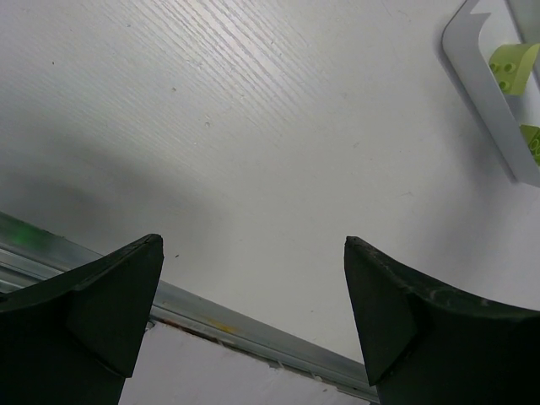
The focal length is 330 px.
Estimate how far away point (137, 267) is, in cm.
12.1
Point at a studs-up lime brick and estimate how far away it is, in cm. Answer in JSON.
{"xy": [512, 61], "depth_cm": 31.4}
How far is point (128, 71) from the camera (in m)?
0.22
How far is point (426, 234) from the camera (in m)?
0.40
